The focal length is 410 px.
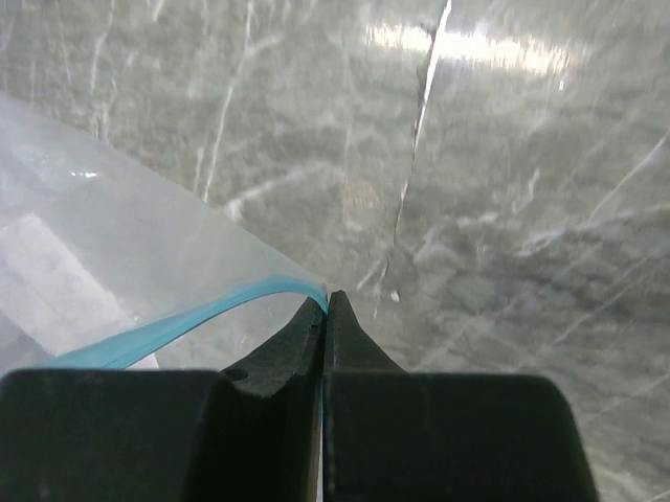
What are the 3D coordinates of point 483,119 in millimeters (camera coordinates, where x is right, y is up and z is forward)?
(57, 53, 168)

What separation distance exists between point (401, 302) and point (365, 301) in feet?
0.073

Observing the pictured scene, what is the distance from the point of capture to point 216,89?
0.812ft

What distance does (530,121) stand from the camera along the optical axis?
159 mm

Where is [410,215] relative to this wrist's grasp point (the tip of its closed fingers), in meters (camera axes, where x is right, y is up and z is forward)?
(0.038, 0.034, 0.050)

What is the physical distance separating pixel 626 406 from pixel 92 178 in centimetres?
40.5

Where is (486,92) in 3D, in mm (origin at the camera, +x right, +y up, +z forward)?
(58, 63, 165)

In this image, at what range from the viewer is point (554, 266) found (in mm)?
169

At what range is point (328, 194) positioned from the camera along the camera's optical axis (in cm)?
22.3

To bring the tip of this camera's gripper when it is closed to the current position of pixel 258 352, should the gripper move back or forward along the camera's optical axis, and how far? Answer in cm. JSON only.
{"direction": "back", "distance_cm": 6.0}

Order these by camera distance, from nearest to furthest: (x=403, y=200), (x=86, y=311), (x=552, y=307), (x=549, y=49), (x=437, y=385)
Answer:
(x=437, y=385)
(x=549, y=49)
(x=552, y=307)
(x=403, y=200)
(x=86, y=311)

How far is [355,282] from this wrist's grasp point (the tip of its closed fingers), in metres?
0.082

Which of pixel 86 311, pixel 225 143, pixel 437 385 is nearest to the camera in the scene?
pixel 437 385

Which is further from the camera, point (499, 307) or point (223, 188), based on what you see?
point (223, 188)

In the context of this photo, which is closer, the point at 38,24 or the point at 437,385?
the point at 437,385

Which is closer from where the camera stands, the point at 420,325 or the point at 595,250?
the point at 595,250

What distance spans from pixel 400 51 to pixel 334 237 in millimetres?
99

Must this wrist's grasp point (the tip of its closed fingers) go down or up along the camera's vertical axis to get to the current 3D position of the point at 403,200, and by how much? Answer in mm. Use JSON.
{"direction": "up", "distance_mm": 42}

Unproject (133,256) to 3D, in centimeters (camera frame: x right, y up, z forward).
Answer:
(-17.7, -0.7, 34.5)

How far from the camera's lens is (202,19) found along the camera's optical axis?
9.33 inches

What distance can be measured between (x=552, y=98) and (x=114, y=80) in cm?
29.8

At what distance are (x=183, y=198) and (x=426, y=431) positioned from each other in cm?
29.8

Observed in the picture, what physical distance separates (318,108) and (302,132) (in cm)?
1.7

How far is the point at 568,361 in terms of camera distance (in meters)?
0.177

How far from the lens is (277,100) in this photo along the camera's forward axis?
0.734 feet

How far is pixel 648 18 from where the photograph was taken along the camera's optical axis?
0.131 metres

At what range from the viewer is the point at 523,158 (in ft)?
0.538
